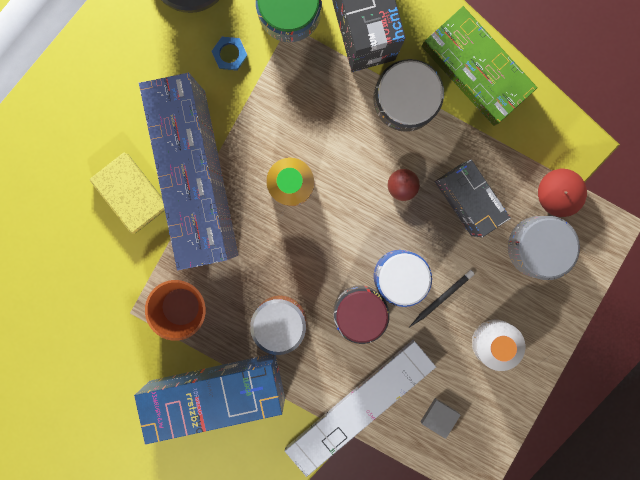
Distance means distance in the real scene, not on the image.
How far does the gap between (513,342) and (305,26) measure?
1.470 feet

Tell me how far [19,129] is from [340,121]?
0.399 metres

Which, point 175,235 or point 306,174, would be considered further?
point 306,174

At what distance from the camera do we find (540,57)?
3.202 meters

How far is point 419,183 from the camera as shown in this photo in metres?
2.371

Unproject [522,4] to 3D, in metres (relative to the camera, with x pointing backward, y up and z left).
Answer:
(-3.201, 0.391, -0.336)

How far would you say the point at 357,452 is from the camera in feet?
10.525

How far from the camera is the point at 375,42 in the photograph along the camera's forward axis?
210.0cm

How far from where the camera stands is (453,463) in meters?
2.398

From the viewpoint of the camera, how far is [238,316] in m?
2.396

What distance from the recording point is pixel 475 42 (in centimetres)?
231.9

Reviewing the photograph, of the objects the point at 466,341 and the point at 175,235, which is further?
the point at 466,341

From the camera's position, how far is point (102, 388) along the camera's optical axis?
239.7cm

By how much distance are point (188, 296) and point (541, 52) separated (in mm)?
1041

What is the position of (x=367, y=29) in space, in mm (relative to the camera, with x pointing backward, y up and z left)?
(-2100, 229, -52)

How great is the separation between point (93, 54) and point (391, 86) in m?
0.388
